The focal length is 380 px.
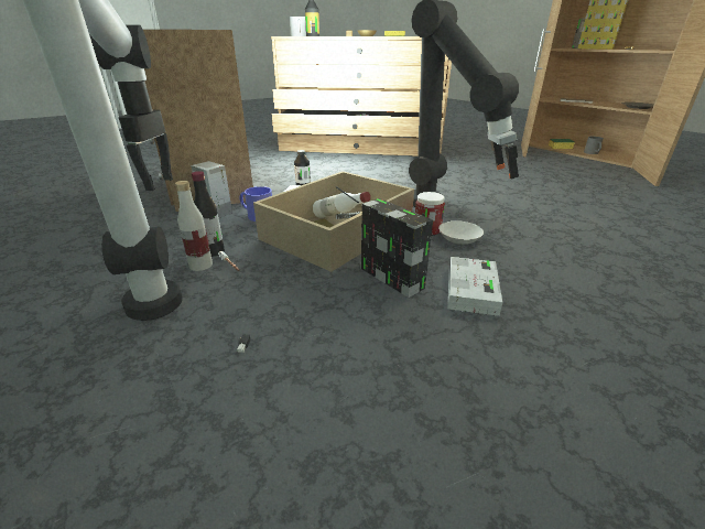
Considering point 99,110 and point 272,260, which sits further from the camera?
point 272,260

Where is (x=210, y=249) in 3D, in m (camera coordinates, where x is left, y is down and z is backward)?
(0.396, -0.042, -1.068)

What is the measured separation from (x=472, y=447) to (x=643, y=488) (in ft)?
0.74

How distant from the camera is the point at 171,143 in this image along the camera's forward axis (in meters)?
1.25

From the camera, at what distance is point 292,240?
1.06 metres

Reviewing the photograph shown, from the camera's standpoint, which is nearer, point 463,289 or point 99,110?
point 99,110

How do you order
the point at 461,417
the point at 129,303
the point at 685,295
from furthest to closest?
1. the point at 685,295
2. the point at 129,303
3. the point at 461,417

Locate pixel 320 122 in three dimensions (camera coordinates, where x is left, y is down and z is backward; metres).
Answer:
(0.161, -0.702, -1.894)

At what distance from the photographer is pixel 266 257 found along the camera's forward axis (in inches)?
42.36

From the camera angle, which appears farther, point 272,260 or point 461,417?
point 272,260

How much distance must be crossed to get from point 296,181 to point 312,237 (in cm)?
66.1

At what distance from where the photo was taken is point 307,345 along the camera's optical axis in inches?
30.15

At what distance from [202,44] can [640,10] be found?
196.9cm

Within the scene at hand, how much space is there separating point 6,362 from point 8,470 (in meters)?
0.27

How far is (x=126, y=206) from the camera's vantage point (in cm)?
72.7

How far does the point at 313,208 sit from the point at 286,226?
0.24 m

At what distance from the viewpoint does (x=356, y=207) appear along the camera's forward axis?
138.7 centimetres

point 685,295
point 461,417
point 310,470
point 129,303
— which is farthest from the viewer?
point 685,295

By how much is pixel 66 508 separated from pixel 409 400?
501 mm

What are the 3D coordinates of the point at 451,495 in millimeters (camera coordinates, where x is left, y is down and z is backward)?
(-133, 311, -514)

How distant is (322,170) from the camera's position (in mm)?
1795

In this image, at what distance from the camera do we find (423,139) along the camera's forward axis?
51.02 inches

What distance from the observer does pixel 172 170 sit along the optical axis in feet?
4.24
